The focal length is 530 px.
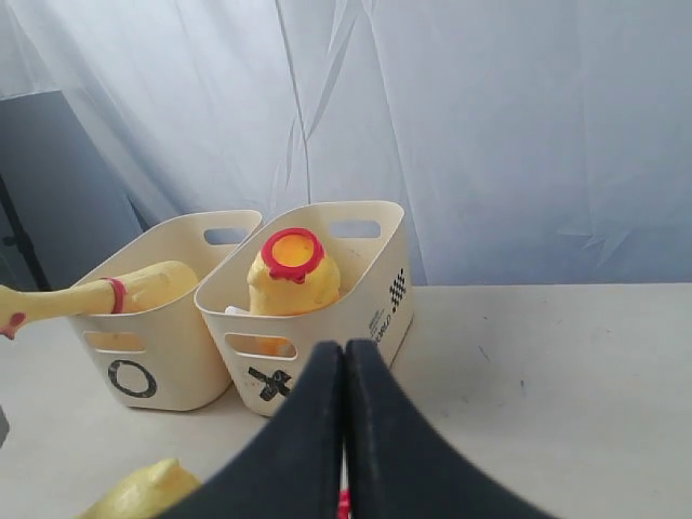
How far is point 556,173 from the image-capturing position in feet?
2.332

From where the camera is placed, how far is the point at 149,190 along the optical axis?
112.5cm

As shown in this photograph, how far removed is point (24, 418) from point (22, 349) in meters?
0.194

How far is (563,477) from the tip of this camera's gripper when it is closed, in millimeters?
390

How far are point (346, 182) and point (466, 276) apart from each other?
0.241 metres

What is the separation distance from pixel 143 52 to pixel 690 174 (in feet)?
2.636

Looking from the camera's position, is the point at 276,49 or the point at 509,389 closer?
the point at 509,389

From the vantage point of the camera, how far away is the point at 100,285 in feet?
1.872

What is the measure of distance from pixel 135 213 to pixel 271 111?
54.3 centimetres

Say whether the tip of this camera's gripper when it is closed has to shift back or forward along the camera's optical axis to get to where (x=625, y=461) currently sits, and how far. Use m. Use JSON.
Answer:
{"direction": "forward", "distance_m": 0.310}

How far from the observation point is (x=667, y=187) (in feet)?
2.202

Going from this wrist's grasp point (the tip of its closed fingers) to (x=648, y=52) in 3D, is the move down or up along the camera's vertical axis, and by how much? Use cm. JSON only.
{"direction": "up", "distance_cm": 23.9}

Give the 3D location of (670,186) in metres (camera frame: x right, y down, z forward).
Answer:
(0.407, -0.062, 0.669)

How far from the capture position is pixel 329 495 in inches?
2.53

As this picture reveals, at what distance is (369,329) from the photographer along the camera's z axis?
0.522 metres

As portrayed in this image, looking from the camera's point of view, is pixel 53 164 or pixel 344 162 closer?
pixel 344 162

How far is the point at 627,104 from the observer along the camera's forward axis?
0.638 metres

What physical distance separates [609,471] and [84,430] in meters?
0.541

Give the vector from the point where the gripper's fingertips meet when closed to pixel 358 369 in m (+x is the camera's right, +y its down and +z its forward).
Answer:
(0.003, -0.007, -0.021)

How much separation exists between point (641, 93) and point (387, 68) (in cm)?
30.9

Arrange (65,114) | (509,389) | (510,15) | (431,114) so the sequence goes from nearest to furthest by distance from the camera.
1. (509,389)
2. (510,15)
3. (431,114)
4. (65,114)

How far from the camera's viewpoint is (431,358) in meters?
0.590

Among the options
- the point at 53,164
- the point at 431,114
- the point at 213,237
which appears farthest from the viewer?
the point at 53,164

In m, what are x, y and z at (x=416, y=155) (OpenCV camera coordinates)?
(0.105, -0.118, 0.771)

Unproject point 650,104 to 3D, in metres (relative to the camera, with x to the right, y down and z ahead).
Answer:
(0.359, -0.155, 0.630)

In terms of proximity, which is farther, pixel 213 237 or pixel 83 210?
pixel 83 210

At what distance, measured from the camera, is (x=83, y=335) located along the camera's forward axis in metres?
0.575
